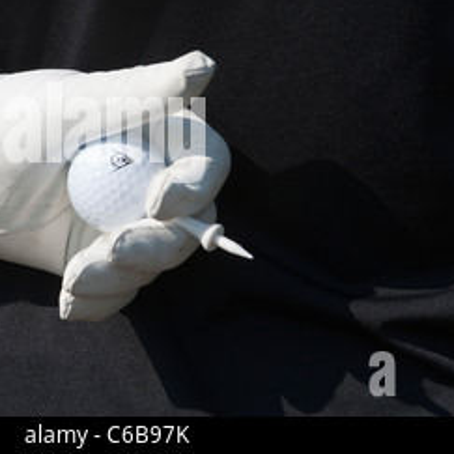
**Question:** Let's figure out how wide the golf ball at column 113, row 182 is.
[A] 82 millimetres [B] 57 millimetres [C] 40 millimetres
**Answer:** [C] 40 millimetres

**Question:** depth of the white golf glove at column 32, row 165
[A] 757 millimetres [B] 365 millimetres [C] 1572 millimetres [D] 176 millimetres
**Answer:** [A] 757 millimetres

